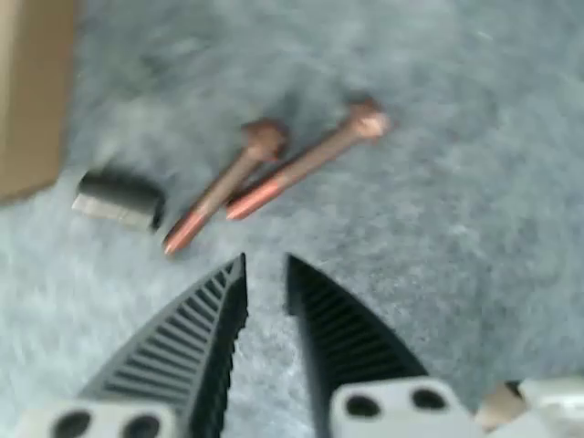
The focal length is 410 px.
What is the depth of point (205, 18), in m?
0.144
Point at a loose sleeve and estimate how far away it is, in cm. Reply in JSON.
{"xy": [119, 199], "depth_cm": 16.6}
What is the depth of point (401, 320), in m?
0.186
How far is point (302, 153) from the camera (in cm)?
15.6
